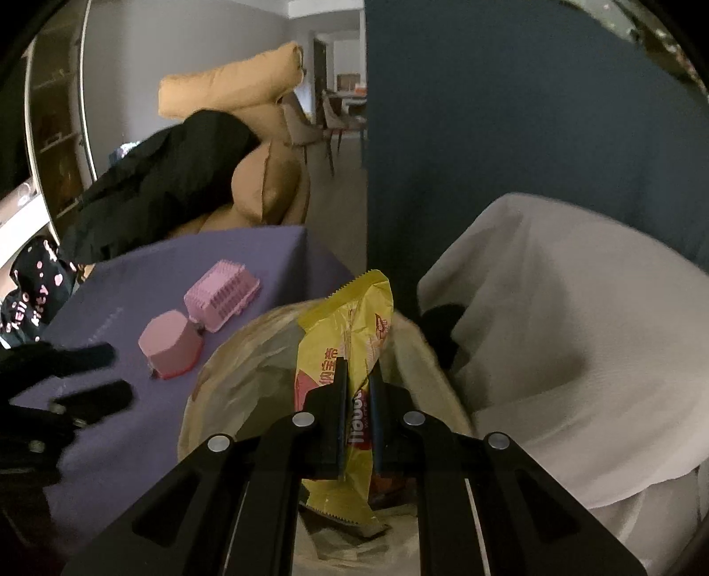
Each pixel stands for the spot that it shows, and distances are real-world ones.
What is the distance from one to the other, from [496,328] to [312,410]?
0.197 metres

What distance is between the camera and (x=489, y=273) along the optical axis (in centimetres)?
25.4

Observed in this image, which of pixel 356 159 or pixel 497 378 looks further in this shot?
pixel 356 159

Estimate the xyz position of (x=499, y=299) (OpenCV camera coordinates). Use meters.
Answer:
(0.132, 0.000, 0.227)

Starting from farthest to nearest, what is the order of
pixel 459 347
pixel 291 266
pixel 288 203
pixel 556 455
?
pixel 288 203, pixel 291 266, pixel 459 347, pixel 556 455

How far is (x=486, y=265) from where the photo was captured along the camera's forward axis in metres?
0.280

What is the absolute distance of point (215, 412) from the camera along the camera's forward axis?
0.595 feet

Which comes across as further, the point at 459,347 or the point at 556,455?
the point at 459,347

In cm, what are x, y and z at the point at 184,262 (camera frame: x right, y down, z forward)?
(-27.9, -6.0, 38.1)

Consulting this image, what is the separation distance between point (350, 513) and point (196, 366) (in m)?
0.207

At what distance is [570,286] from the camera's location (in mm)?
121

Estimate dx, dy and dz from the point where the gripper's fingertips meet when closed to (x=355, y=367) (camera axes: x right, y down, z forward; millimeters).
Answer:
(-1, -8, -17)

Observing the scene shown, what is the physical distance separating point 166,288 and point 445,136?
1.370ft

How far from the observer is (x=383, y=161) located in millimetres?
294

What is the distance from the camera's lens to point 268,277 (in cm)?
33.3

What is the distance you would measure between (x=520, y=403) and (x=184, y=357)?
270 mm

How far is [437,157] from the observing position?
271mm

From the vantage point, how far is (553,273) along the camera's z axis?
0.453 ft

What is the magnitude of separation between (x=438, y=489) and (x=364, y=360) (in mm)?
67

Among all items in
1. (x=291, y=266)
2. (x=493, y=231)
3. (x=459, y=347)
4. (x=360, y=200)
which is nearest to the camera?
(x=493, y=231)

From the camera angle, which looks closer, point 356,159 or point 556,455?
point 556,455

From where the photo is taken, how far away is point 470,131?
9.39 inches

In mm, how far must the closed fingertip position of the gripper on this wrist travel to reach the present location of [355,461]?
44

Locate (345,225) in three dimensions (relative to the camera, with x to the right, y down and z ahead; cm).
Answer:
(-6.2, -47.8, 174.8)

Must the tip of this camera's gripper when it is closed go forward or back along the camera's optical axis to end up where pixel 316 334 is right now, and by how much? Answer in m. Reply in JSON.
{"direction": "forward", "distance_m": 0.024}

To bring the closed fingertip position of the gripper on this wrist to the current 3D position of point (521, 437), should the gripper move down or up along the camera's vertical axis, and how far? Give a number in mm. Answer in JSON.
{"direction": "down", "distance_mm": 44}

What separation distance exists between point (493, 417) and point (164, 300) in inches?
15.60
